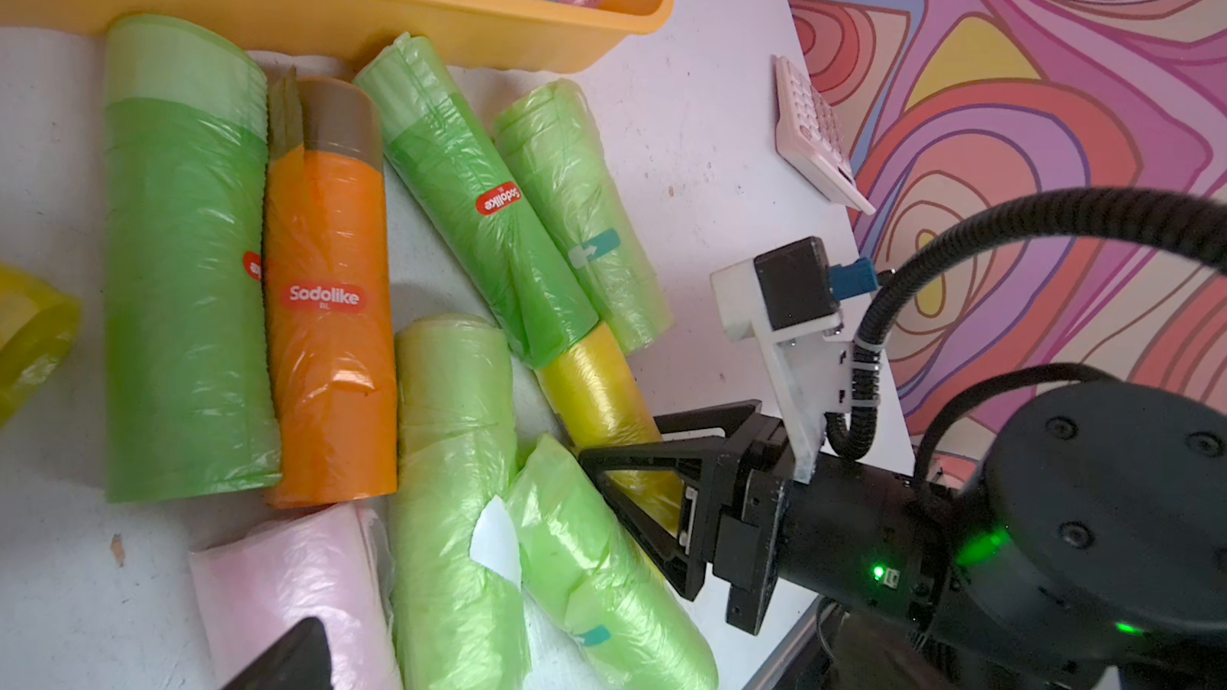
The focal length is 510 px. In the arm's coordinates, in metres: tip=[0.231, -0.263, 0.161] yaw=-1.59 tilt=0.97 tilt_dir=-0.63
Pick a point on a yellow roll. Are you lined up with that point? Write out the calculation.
Yellow roll: at (597, 391)
Spot straight below the gripper: (378, 586)
Gap right in the image ≈ 0.102 m
Gap up in the image ≈ 0.076 m
Image right, in the arm's axes = (cos(yaw), sin(yaw)) = (cos(-1.59), sin(-1.59)) = (-0.019, -1.000)
Image up, in the arm's axes = (-sin(yaw), cos(yaw)) = (1.000, -0.019)
Move = gap right × image right + gap up × image up = 0.102 × (-0.019, -1.000) + 0.076 × (1.000, -0.019) = (0.074, -0.103) m
Target = tip + move = (0.231, -0.263) + (0.074, -0.103) = (0.305, -0.366) m
Length of the move = √(0.074² + (-0.103)²) = 0.127 m
Lined up (within 0.02 m)? 0.127 ≥ 0.02, so no
